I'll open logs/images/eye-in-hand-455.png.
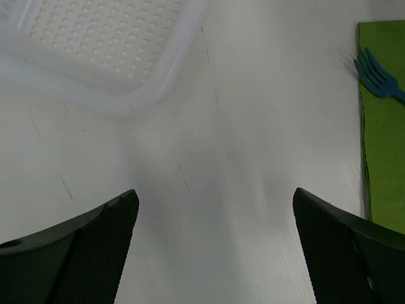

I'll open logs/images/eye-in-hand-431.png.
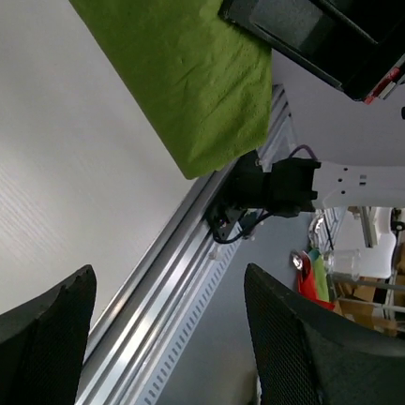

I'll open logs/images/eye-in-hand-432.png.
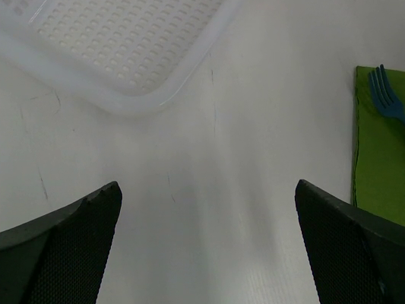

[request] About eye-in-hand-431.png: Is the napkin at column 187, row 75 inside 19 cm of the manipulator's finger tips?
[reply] yes
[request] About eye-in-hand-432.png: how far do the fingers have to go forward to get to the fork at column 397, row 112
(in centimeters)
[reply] approx. 11.4 cm
